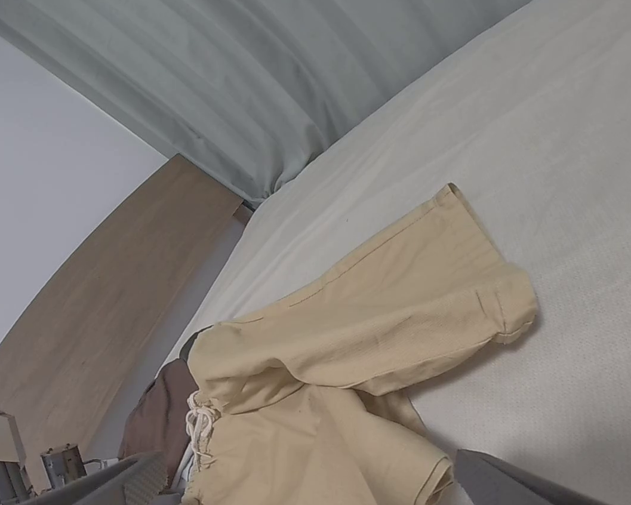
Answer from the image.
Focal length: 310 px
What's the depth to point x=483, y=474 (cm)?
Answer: 6.6
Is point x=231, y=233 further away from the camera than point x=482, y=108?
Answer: Yes.
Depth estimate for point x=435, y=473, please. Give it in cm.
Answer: 11.1
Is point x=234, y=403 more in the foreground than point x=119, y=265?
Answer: Yes.
